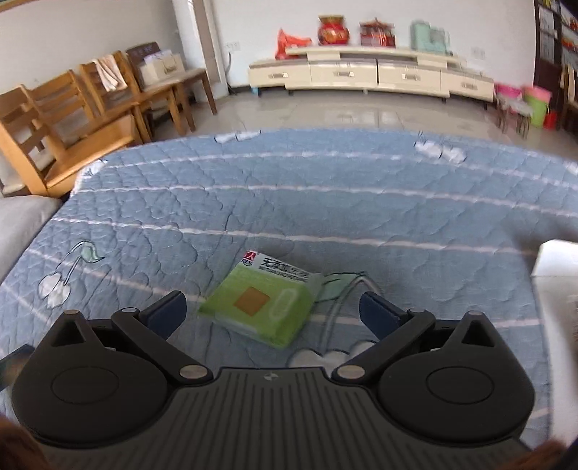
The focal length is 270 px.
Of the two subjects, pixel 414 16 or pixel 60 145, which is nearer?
pixel 60 145

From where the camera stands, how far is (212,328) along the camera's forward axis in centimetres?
14.2

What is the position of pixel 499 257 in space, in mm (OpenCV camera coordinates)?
(158, 21, 139)

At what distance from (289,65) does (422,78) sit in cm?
115.4

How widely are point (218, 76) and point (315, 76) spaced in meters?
0.89

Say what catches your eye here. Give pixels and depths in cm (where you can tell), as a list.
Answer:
- green snack packet [258,307]
- blue quilt [325,202]: 21.2 cm

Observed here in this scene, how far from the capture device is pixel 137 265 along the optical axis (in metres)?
0.19

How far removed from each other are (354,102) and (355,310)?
6.995 feet

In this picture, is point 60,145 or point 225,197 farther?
point 60,145

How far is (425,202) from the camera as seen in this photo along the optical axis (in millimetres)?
194

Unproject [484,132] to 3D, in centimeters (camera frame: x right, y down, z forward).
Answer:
(147.3, -67.5, 136.8)

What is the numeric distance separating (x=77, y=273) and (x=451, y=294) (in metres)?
0.28

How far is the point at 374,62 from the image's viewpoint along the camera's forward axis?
1802 mm

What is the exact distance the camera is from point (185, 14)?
172.9 centimetres

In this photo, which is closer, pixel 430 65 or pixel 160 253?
pixel 160 253

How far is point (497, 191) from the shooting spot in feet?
0.62

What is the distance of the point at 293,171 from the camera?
0.25 meters

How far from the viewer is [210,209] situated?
22.5 centimetres
